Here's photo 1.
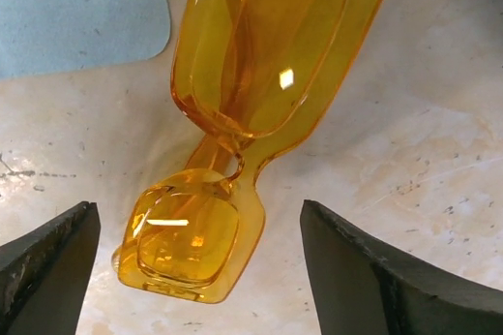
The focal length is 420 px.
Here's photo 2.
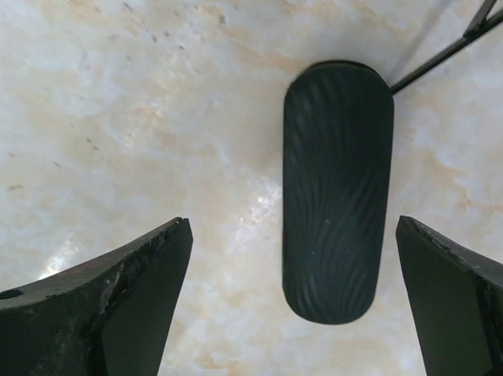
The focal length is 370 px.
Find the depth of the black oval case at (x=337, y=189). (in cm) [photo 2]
20.5 cm.
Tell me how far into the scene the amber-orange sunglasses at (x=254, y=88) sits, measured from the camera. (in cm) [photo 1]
11.4 cm.
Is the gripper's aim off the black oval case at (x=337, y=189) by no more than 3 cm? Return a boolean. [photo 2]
False
